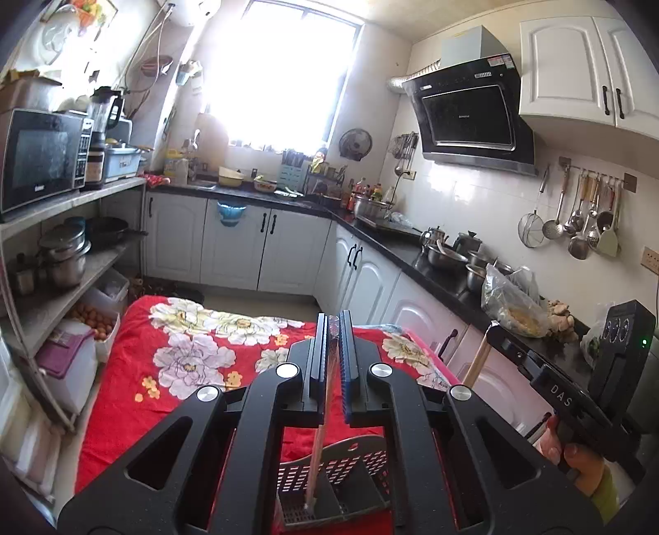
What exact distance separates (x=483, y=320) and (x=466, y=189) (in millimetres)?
1026

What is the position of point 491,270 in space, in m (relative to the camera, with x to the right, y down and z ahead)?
(0.468, 0.024, 0.623)

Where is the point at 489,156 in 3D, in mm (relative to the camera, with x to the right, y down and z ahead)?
(838, -556, 1053)

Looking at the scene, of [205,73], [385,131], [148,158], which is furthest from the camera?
[385,131]

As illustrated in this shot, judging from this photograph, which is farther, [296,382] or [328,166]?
[328,166]

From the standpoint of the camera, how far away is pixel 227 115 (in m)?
1.723

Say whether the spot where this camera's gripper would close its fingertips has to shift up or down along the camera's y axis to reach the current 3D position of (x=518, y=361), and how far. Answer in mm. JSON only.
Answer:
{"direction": "down", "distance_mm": 45}

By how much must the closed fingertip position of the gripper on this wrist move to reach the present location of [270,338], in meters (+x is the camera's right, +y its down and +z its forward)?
(-0.130, 0.135, 0.410)

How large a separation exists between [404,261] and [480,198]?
72.5cm

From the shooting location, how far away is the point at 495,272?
609 mm

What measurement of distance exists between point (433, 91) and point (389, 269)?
110.5cm

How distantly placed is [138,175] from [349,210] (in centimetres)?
150.5

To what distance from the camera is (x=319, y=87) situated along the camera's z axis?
6.127 feet

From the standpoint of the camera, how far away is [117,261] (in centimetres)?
115.1

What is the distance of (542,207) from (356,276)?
1016 millimetres

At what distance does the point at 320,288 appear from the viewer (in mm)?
1770

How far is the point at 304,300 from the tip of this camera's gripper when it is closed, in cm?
175.9

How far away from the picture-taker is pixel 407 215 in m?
1.823

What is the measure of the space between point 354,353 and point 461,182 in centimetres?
157.6

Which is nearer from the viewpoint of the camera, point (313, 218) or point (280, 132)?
point (313, 218)

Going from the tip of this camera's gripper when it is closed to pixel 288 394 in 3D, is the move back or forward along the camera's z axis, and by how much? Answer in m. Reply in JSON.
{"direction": "back", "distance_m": 0.058}

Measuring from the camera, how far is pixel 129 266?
4.162 ft

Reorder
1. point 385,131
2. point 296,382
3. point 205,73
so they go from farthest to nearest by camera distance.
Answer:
point 385,131 > point 205,73 > point 296,382

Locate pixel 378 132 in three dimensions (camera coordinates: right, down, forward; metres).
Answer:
(0.452, -1.180, 2.064)

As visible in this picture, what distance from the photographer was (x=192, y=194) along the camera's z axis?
1340mm

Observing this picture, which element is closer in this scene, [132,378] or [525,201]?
[132,378]

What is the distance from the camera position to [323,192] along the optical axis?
201.5 centimetres
